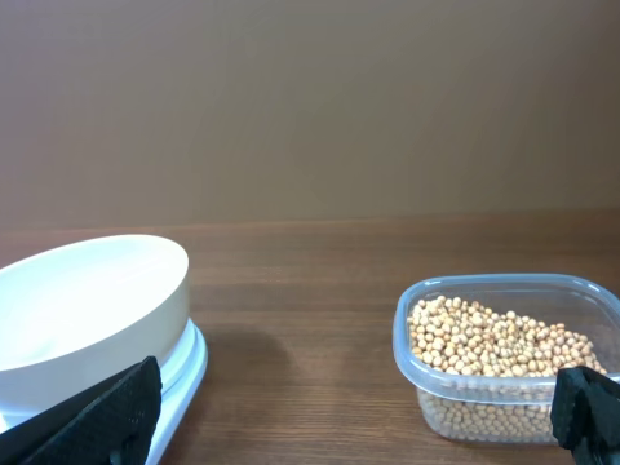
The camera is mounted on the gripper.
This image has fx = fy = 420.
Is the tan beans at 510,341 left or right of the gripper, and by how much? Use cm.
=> right by 10.6 centimeters
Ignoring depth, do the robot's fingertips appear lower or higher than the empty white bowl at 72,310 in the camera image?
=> lower
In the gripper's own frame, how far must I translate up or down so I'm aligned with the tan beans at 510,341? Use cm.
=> down by 12.8 centimeters
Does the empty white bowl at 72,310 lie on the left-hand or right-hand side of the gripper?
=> left
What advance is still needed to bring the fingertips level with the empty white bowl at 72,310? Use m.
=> 0.231 meters
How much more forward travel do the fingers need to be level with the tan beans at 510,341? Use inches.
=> 6.8 inches
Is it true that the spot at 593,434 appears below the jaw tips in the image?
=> yes
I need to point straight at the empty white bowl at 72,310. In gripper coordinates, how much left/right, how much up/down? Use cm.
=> left by 25.9 centimeters, down by 14.4 centimeters
